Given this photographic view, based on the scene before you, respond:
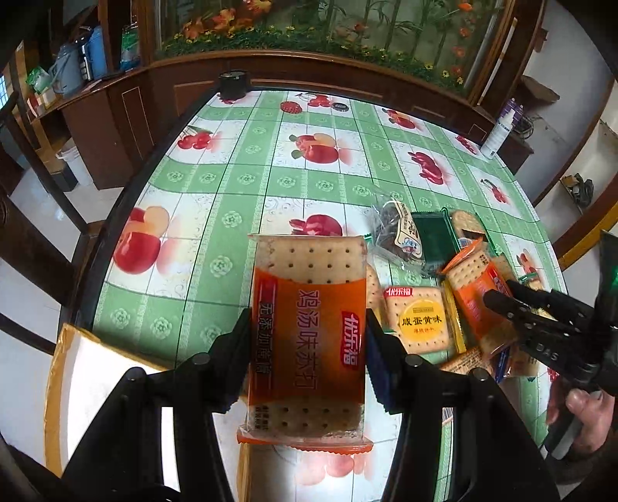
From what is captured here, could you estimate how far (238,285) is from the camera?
21.1 centimetres

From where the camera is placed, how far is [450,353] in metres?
0.198

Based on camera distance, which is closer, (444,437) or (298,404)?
(298,404)

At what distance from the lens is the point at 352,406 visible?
89 mm

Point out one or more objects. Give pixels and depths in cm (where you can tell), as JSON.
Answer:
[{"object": "cardboard box", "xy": [89, 371]}, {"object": "yellow-disc cracker packet", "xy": [419, 319], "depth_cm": 19.7}, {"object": "green fruit-print tablecloth", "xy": [232, 182], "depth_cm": 27.7}, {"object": "orange cracker packet", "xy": [307, 336], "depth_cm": 10.1}]

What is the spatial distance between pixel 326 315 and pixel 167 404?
0.077 meters

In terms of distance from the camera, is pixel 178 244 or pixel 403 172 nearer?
pixel 178 244

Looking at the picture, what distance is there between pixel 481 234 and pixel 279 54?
3.496ft

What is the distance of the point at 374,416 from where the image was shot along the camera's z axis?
0.164 meters

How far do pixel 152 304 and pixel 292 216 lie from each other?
6.85 inches

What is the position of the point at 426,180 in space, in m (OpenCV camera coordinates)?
(0.198, -0.123, 0.344)

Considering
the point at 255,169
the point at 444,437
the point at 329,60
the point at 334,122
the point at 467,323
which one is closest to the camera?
the point at 444,437

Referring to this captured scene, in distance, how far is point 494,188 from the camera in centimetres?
39.5

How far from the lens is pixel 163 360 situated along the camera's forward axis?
0.164 metres

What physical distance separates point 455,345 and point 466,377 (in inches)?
6.68

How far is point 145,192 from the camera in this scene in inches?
9.23

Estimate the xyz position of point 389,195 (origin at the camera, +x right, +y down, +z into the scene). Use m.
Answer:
(0.113, -0.080, 0.303)

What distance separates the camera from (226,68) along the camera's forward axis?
813 millimetres
